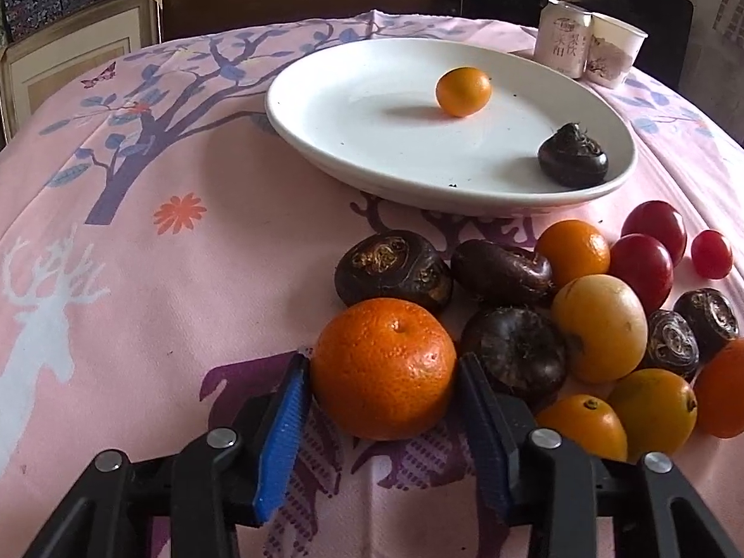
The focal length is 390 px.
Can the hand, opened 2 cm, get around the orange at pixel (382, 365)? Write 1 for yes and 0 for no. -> 0
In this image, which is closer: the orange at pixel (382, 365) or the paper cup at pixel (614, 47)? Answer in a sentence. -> Looking at the orange at pixel (382, 365) and the paper cup at pixel (614, 47), what sits nearer the lens is the orange.
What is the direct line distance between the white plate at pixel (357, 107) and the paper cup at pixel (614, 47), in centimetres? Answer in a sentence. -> A string stretched from the white plate at pixel (357, 107) to the paper cup at pixel (614, 47) would measure 32.1 cm.
